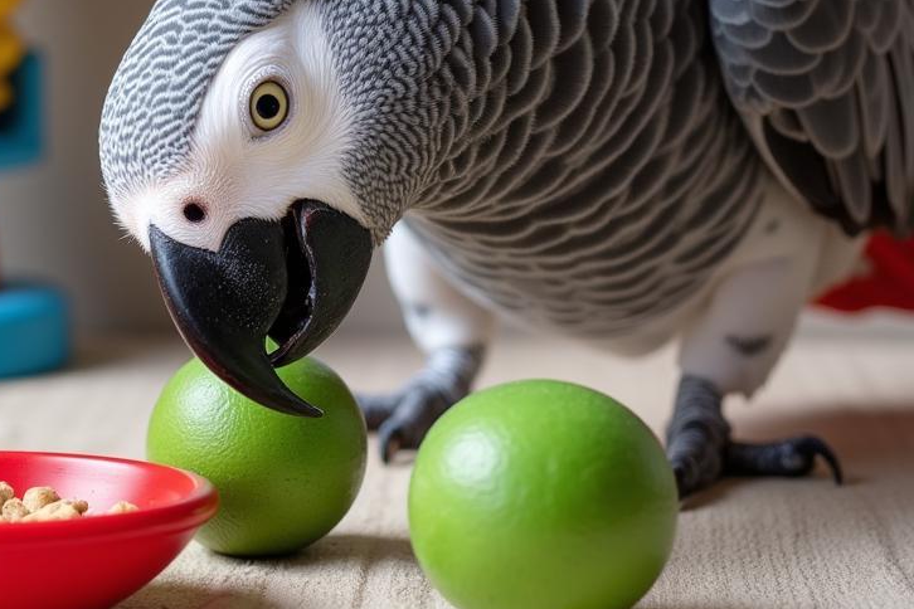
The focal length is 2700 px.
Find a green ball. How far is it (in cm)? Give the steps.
Pixel: (540, 508)
Opposite edges: (409, 487), (675, 526)
Size in the image = sqrt((675 - 409)^2 + (526 - 487)^2) = 269 px
Real size: about 4.8 cm
Distance from the camera = focal length * real size / size in the image = 2700 * 4.8 / 269 = 48.2 cm
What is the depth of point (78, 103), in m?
0.795
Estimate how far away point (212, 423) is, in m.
0.517
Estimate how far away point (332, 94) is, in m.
0.501
